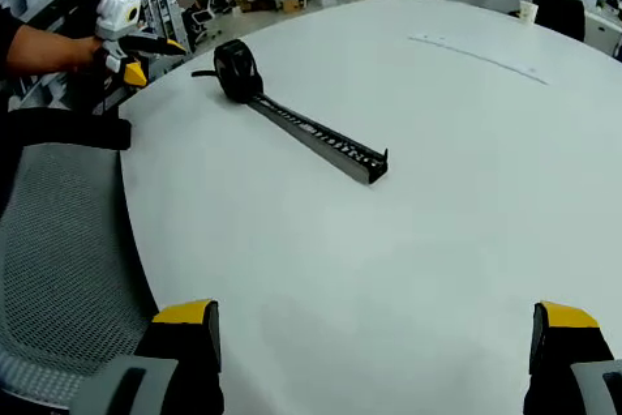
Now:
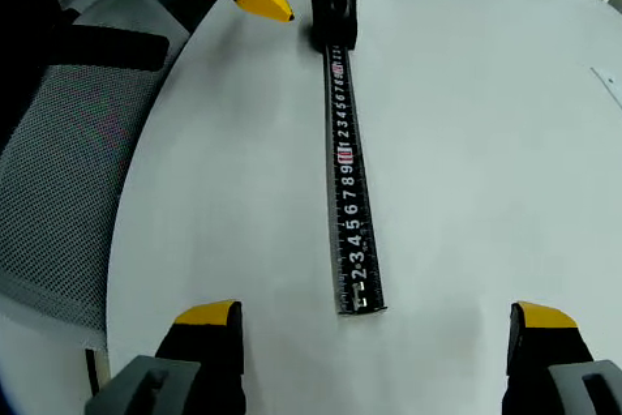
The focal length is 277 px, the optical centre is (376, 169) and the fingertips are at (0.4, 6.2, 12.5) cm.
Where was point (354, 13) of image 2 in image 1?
[256, 71]
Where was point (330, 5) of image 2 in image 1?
[235, 73]
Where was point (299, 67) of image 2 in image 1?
[232, 115]
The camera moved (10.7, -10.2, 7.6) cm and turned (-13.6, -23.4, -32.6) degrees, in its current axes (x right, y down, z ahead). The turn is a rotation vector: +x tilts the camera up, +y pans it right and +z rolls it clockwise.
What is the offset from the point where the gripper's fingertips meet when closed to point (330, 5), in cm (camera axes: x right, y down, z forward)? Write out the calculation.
In image 1: (235, 73)
Lens distortion: significant, but it mostly cancels in the depth
Without the rotation = (235, 73) rotated by (13.6, 23.4, 32.6) degrees = (438, -31)
Parallax in x = 438 - 330 = 108 px
Pixels from centre = 438 - 376 = 62 px
Depth = (focal length * move right - pixels from centre * move ahead) / parallax = (277 * 10.7 - 62 * 7.6) / 108 = (2963.9 - 471.2) / 108 = 2492.7 / 108 = 23.1 cm
Right of the camera ≈ -4.5 cm
Down from the camera ≈ -15.8 cm
From the fingertips = (right, down, depth) - fingertips = (-4.5, -15.8, 23.1) - (0.4, 6.2, 12.5) = (-4.9, -22.0, 10.6) cm
Would the fingertips close on that exact spot? no
